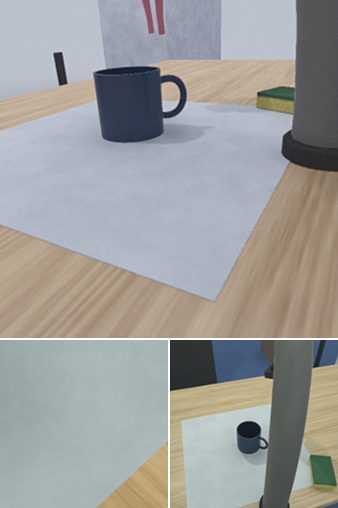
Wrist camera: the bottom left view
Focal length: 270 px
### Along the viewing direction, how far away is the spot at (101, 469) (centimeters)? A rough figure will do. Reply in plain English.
The spot at (101, 469) appears at a camera distance of 25 centimeters.

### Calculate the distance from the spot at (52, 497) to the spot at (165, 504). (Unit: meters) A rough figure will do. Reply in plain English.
The actual distance between the spot at (52, 497) and the spot at (165, 504) is close to 0.11 meters.

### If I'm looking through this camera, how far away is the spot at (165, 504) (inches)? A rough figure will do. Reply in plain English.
The distance between the lens and the spot at (165, 504) is 10 inches.

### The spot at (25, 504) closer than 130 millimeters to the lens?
no

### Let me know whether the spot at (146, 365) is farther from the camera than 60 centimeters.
no

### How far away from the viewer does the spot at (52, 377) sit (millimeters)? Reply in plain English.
The spot at (52, 377) appears at a camera distance of 232 millimeters.

